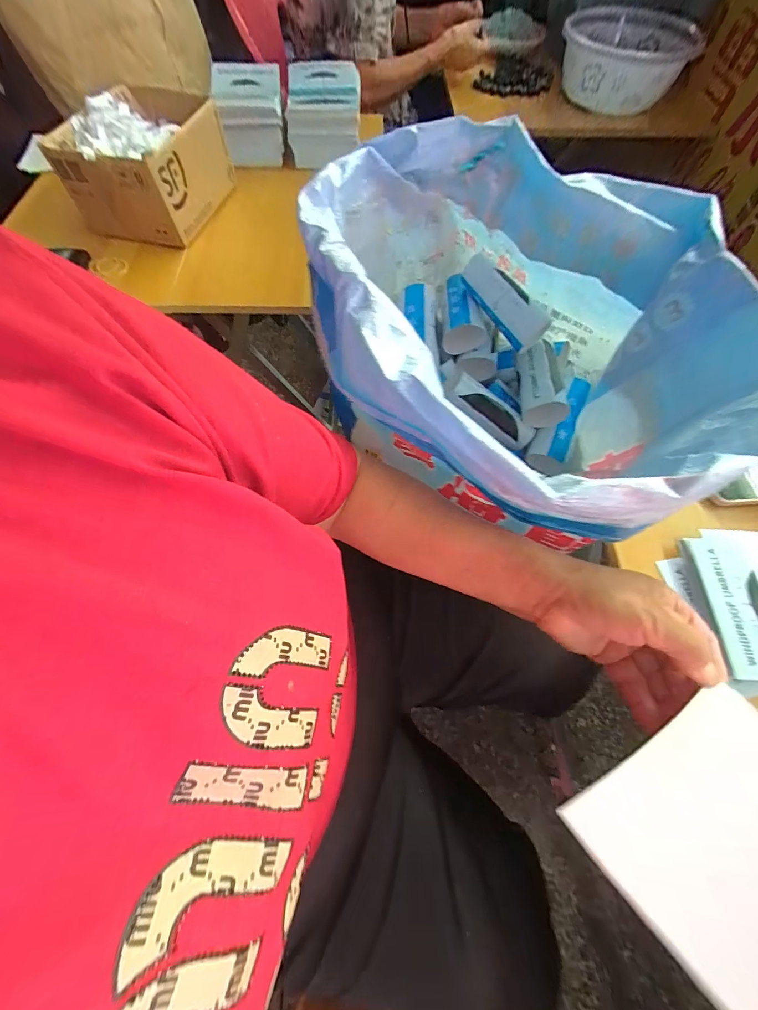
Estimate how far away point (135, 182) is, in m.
0.44
